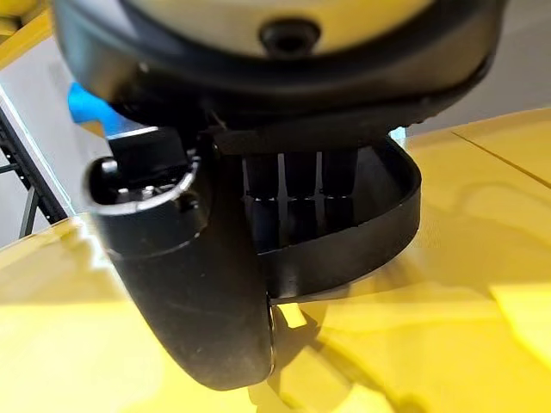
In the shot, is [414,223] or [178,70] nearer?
[178,70]

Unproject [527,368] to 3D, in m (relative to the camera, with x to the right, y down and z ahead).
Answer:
(0.089, 0.055, 0.090)

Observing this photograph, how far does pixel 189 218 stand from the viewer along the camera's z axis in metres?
0.053

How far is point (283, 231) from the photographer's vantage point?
0.139 metres

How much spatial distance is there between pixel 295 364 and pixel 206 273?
0.267 feet

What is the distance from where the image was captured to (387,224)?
11.3 cm

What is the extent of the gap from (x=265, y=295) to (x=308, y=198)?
0.088 meters

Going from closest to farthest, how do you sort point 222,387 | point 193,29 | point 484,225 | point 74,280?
point 193,29
point 222,387
point 484,225
point 74,280

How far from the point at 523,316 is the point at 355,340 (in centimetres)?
7.0

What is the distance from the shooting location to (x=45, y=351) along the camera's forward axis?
177mm

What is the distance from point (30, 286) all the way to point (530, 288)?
0.447m

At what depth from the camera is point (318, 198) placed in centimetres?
15.4

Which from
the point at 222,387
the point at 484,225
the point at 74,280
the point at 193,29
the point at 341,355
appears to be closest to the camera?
the point at 193,29

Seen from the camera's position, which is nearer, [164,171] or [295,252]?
[164,171]

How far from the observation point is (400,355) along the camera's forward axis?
107 mm

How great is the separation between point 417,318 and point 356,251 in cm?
4.6

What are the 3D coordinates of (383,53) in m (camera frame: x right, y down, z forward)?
(0.019, -0.028, 0.046)

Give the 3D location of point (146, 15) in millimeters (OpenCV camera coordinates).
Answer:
(-20, -31, 40)

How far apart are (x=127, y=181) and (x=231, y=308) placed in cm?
4.0

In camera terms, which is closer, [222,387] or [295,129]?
[295,129]

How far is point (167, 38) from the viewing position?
0.043m

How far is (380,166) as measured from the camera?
0.536 feet

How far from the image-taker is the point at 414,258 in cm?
15.2
